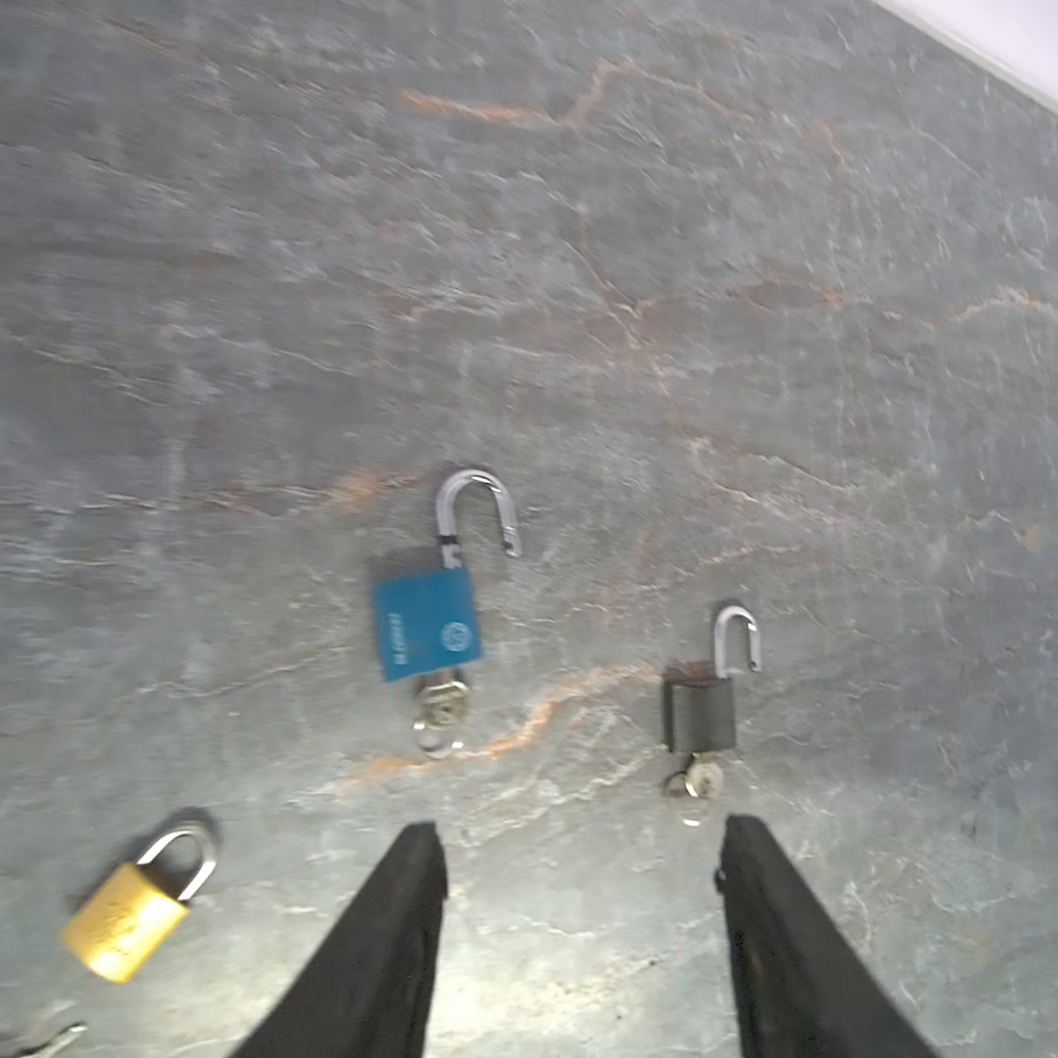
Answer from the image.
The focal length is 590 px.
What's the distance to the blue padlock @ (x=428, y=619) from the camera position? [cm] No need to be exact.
The blue padlock @ (x=428, y=619) sits about 22 centimeters away.
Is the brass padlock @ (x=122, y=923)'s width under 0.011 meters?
No.
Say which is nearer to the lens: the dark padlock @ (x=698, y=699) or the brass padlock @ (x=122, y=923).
The brass padlock sits closer.
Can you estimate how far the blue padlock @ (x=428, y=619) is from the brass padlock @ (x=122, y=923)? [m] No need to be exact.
That's roughly 0.13 meters.
